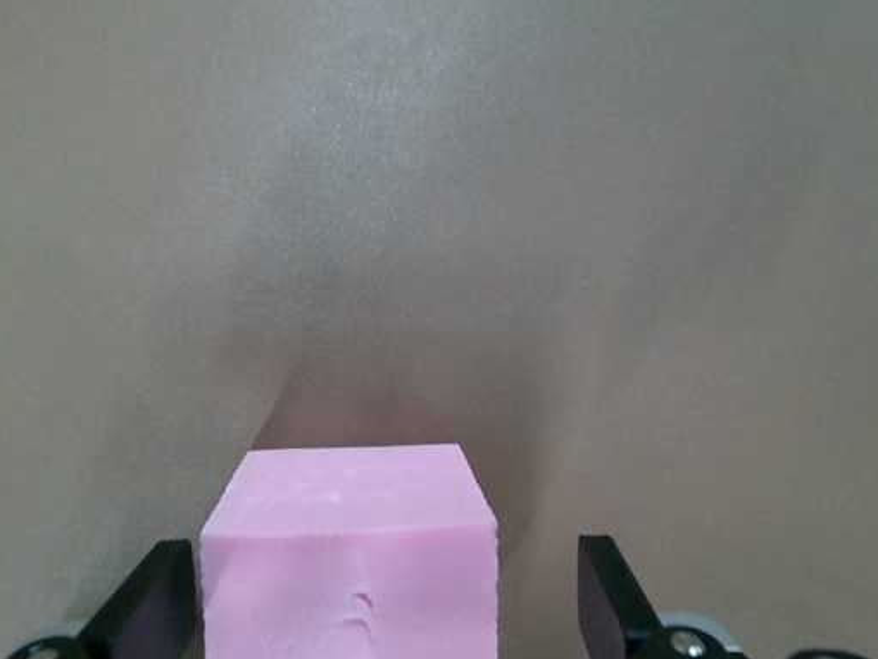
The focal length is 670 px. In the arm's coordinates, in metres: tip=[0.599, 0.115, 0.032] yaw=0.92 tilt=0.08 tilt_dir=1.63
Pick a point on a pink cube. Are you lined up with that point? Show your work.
Pink cube: at (349, 589)
Where the gripper would land: (386, 549)
Error right in the image ≈ -0.008 m
Error up in the image ≈ 0.001 m
Image right, in the arm's axes = (cos(yaw), sin(yaw)) = (cos(0.92), sin(0.92)) = (0.606, 0.796)
Image up, in the arm's axes = (-sin(yaw), cos(yaw)) = (-0.796, 0.606)
Move = error right * image right + error up * image up = -0.008 * (0.606, 0.796) + 0.001 * (-0.796, 0.606) = (-0.006, -0.006) m
Target = tip + move = (0.599, 0.115) + (-0.006, -0.006) = (0.593, 0.109) m
Length of the move = sqrt((-0.006)^2 + (-0.006)^2) = 0.008 m
Lined up (within 0.02 m)? 0.008 < 0.02, so yes
